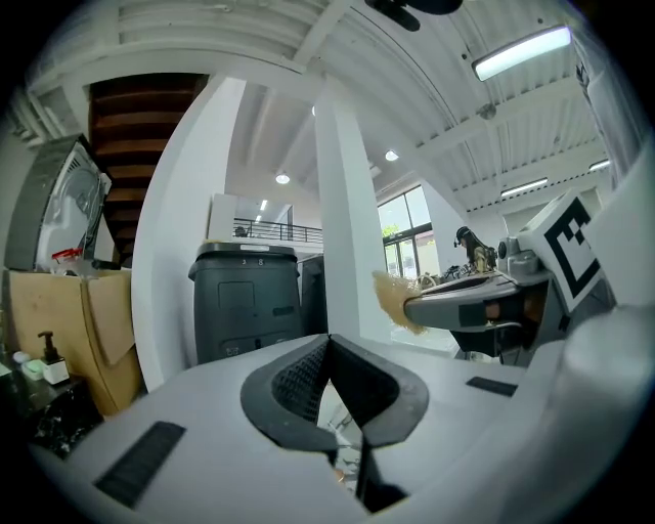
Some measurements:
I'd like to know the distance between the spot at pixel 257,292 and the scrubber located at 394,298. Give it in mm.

720 millimeters

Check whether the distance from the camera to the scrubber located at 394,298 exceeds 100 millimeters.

yes

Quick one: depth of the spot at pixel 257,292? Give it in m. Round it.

0.73 meters

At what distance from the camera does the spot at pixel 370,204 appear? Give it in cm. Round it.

81 centimeters

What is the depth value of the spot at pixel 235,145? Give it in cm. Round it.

290 centimeters

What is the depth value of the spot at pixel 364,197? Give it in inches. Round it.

31 inches

